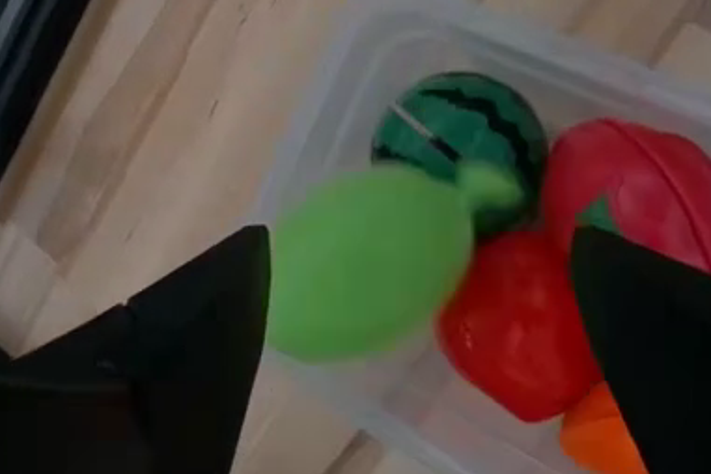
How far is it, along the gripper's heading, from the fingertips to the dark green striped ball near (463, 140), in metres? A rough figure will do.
Approximately 0.08 metres.
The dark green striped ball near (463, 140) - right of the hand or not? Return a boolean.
true
